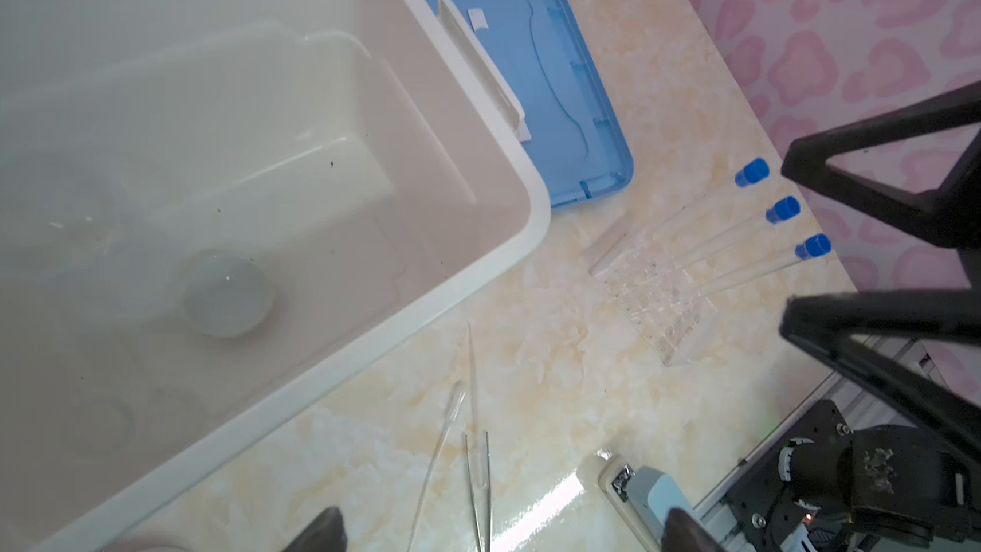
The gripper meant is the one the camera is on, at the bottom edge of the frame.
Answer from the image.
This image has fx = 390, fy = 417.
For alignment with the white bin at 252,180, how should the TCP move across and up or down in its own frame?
Left 21.7 cm; up 3.0 cm.
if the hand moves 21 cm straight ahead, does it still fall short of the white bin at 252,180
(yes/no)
Yes.
